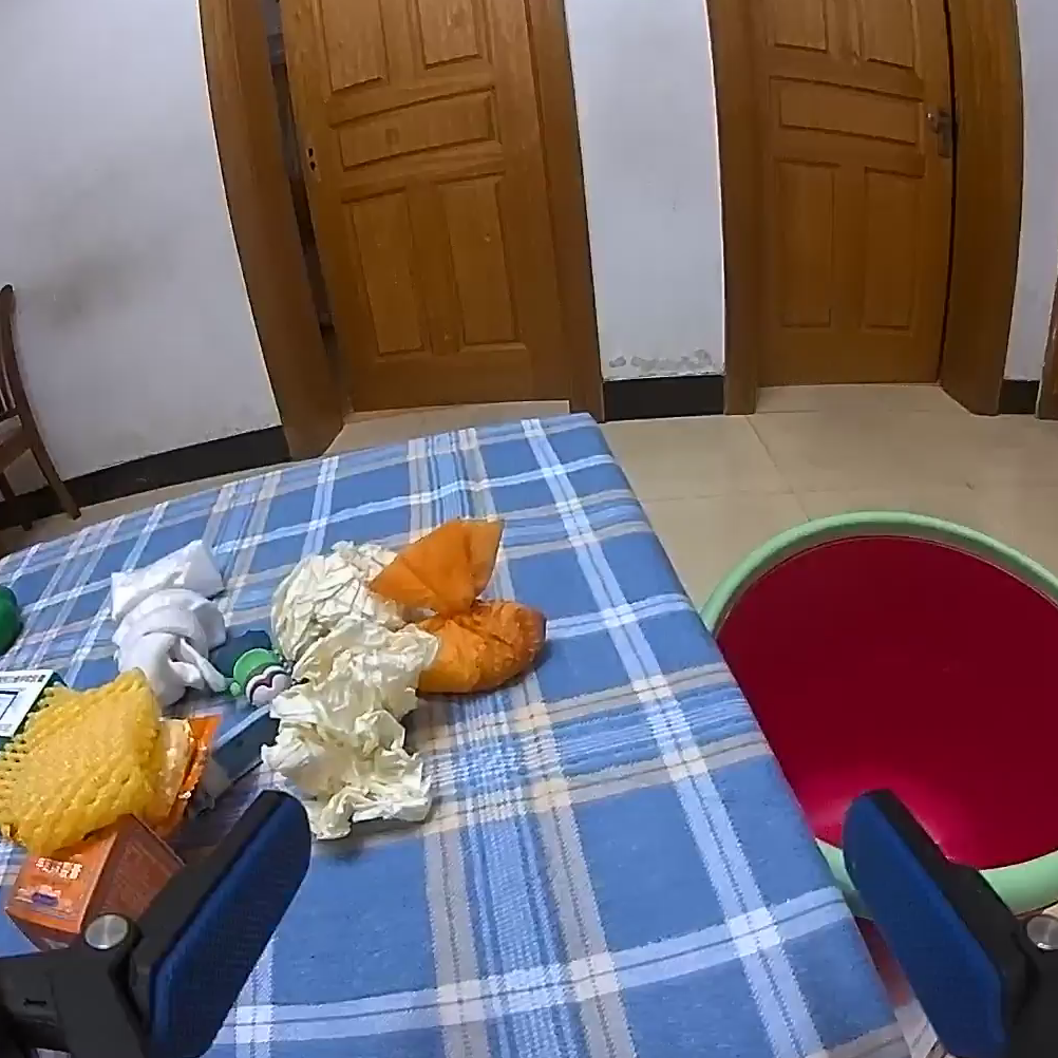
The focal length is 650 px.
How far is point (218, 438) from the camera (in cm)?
183.5
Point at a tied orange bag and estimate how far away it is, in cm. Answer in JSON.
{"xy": [439, 574], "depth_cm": 24.9}
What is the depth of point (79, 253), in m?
1.359
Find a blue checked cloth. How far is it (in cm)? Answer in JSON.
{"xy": [591, 1003], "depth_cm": 15.5}
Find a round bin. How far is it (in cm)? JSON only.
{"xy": [896, 650], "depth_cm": 39.2}
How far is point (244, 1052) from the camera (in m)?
0.143
